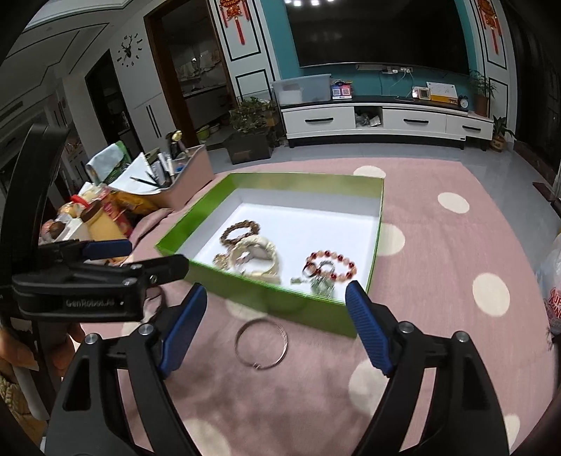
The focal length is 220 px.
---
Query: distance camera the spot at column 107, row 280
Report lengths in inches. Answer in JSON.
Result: {"value_in": 3.3}
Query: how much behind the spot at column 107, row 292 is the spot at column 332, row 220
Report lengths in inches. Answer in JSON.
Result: {"value_in": 10.3}
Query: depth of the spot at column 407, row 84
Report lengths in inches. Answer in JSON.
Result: {"value_in": 54.2}
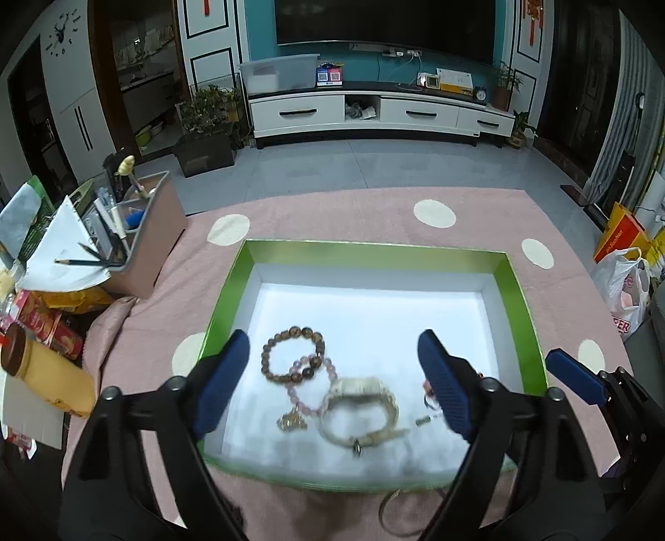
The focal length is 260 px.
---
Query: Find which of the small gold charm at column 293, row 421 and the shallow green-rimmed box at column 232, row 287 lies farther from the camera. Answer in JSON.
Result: {"value": "shallow green-rimmed box"}
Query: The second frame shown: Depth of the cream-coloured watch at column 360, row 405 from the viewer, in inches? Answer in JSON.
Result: {"value_in": 8.1}
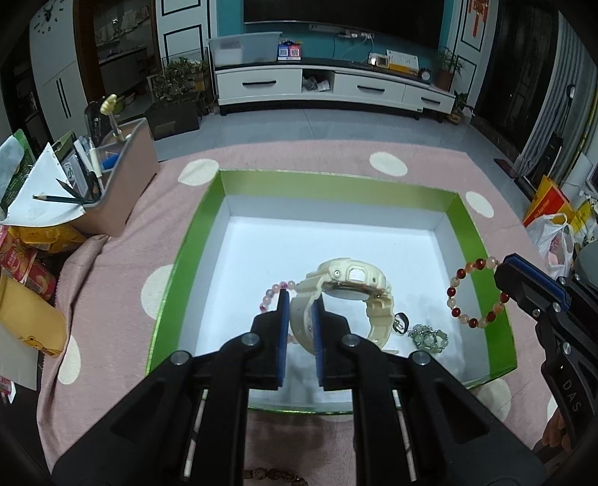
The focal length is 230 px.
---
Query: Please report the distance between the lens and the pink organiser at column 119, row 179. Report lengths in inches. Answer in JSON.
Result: {"value_in": 9.5}
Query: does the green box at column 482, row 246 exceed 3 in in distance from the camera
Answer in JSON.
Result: {"value": true}
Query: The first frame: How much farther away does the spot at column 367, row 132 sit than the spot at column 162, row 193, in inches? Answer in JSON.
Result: {"value_in": 43.6}
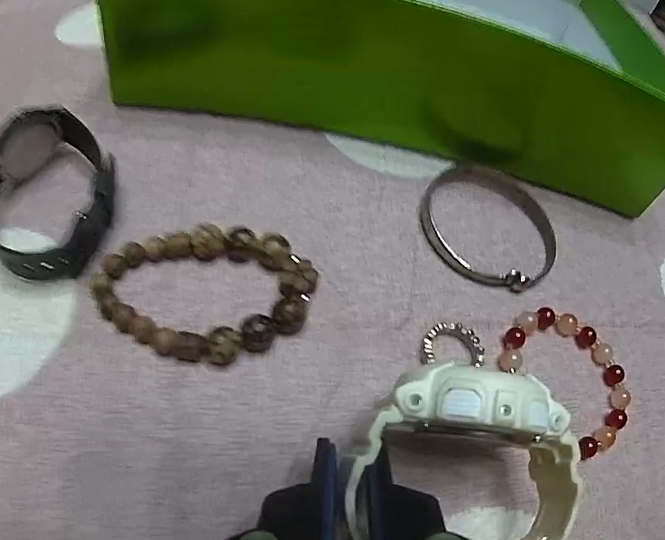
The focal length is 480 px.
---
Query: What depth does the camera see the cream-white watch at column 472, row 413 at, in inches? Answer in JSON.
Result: {"value_in": 4.2}
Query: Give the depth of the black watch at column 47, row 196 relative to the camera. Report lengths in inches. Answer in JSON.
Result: {"value_in": 6.7}
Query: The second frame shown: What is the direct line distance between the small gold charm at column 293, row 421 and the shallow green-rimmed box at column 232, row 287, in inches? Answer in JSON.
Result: {"value_in": 5.1}
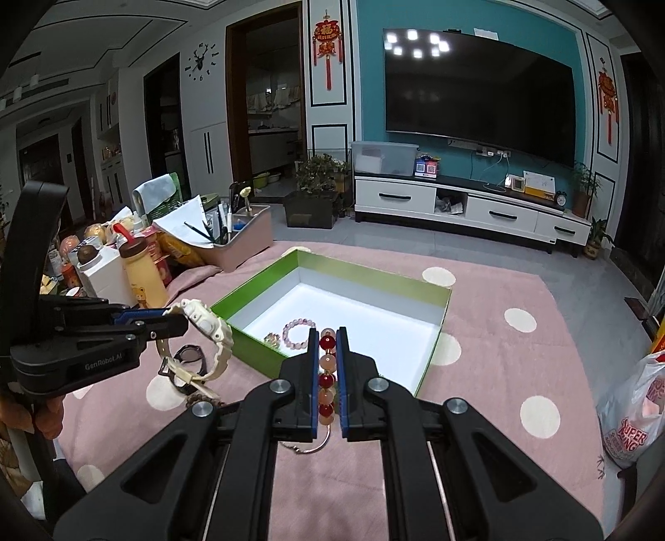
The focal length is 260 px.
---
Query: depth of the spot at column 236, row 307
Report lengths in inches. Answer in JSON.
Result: {"value_in": 14.2}
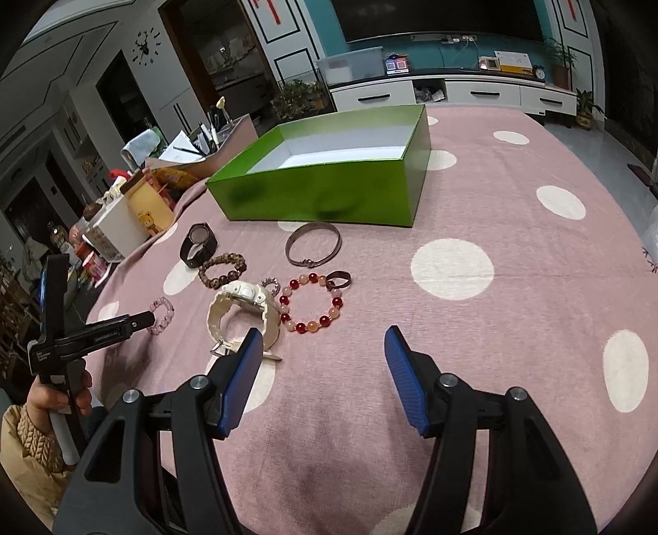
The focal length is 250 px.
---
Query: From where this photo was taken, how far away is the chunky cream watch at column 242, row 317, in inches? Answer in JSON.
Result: {"value_in": 8.9}
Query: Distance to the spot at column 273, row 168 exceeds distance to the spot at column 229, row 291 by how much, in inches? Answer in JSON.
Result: {"value_in": 9.5}
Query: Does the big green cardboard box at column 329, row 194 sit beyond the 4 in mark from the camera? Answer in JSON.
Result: {"value": true}
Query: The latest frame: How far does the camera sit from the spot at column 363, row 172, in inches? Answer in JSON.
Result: {"value_in": 8.3}
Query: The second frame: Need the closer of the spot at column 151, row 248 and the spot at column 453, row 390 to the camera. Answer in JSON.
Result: {"value": "spot at column 453, row 390"}
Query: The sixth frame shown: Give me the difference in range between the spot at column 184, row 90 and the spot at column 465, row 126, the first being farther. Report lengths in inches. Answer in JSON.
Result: {"value_in": 61.2}
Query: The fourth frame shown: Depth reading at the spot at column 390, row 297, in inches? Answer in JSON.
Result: {"value_in": 6.6}
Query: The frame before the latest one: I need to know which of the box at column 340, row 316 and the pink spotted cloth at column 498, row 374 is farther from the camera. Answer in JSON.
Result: {"value": "box"}
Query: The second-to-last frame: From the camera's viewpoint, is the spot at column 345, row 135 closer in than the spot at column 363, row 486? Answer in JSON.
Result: {"value": false}
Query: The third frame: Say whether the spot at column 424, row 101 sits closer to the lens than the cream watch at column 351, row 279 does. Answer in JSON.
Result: {"value": false}
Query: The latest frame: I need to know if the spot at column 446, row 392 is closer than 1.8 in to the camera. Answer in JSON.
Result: {"value": false}
